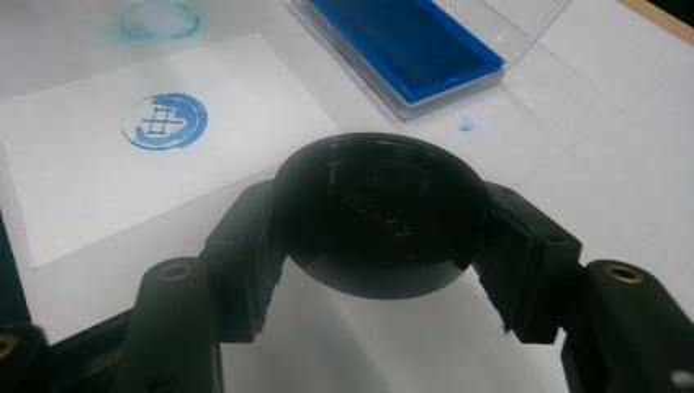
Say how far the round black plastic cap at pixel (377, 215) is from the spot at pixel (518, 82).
217 millimeters
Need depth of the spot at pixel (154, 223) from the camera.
157 millimeters
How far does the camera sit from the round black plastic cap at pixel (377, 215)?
86 millimeters
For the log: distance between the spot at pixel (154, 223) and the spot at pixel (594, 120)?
274 millimeters
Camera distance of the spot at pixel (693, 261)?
186 millimeters
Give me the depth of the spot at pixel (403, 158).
93 millimeters
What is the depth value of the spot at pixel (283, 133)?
195 millimeters
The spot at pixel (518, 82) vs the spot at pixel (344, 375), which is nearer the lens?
the spot at pixel (344, 375)
